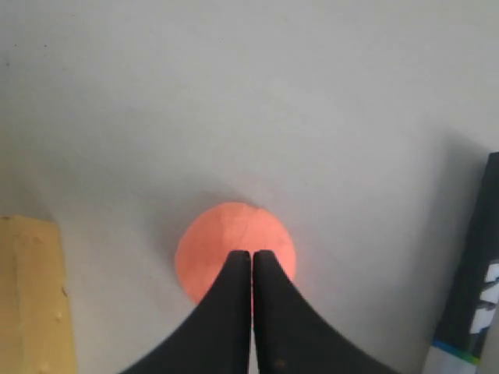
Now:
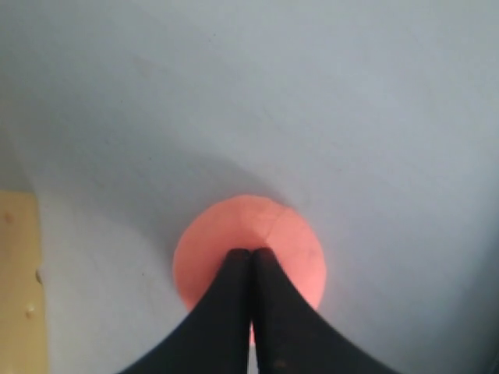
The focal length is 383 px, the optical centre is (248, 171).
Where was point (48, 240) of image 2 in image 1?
[71, 259]
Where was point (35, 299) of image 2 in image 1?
[61, 309]
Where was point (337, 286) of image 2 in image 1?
[306, 264]
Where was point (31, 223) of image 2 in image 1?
[56, 247]
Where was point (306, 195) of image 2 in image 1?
[273, 195]
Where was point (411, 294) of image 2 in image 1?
[366, 263]
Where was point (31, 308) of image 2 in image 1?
[59, 315]
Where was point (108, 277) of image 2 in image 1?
[120, 283]
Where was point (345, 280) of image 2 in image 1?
[311, 259]
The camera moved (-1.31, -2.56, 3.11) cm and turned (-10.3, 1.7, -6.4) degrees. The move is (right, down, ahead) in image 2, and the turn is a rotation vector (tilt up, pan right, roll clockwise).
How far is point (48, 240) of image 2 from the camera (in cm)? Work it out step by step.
Same point in image 1: (71, 259)
Lens distortion: small
Without the rotation = (71, 259) rotated by (10.3, -1.7, 6.4) degrees = (56, 169)
Parallax in y = 169 - 240 = -71 px
Pixels from centre = 169 - 171 = -2 px
Depth = (focal length * move down - pixels from centre * move ahead) / parallax = (383 * (-2.56) - (-2) * 3.11) / (-71) = (-980.48 - (-6.22)) / (-71) = -974.26 / (-71) = 13.7 cm
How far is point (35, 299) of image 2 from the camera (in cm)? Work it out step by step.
Same point in image 1: (61, 309)
Lens distortion: small
Without the rotation = (61, 309) rotated by (10.3, -1.7, 6.4) degrees = (45, 215)
Parallax in y = 215 - 299 = -84 px
Pixels from centre = 215 - 171 = 44 px
Depth = (focal length * move down - pixels from centre * move ahead) / parallax = (383 * (-2.56) - 44 * 3.11) / (-84) = (-980.48 - 136.84) / (-84) = -1117.32 / (-84) = 13.3 cm
